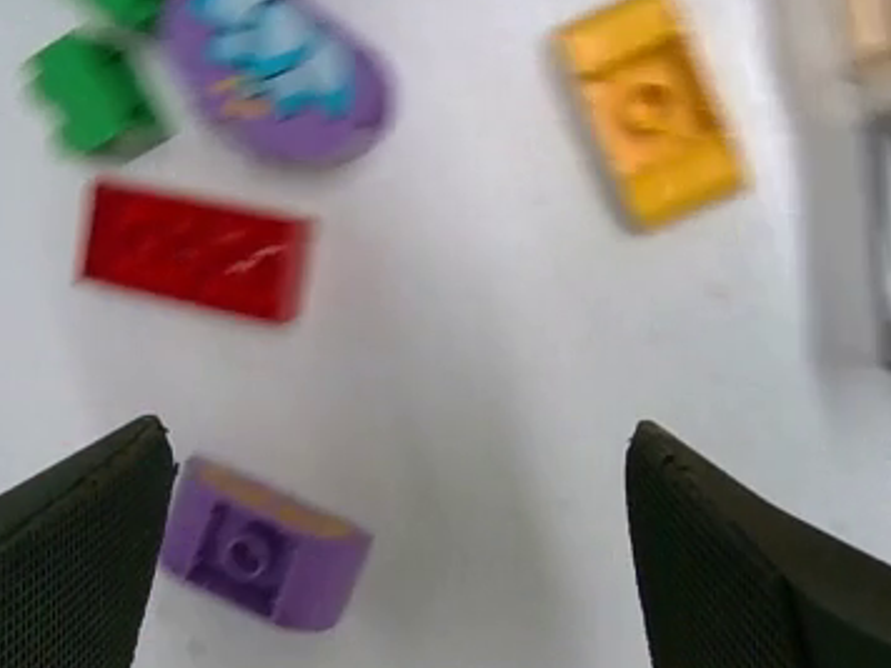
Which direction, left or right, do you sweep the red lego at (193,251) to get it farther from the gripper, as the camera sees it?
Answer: left
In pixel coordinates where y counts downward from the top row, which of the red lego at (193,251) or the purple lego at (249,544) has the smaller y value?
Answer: the red lego
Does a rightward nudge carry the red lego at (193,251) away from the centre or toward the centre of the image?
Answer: toward the centre
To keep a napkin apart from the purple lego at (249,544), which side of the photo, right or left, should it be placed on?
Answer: right
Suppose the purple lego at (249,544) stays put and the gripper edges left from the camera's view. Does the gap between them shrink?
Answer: yes
